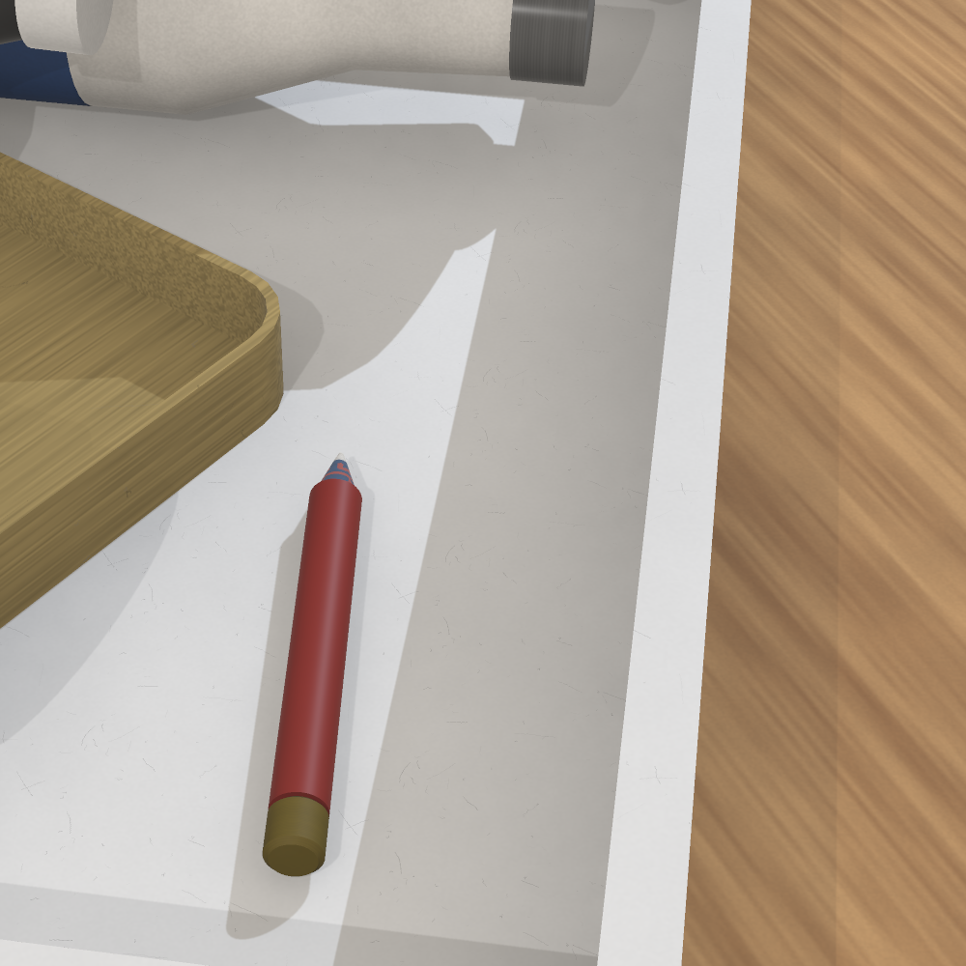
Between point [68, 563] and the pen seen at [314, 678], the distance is 5.9 cm.
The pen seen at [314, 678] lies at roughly 36.1 cm from the camera.
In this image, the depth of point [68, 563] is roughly 39.0 cm.
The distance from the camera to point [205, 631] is 38.2 cm.
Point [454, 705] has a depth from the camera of 37.0 cm.
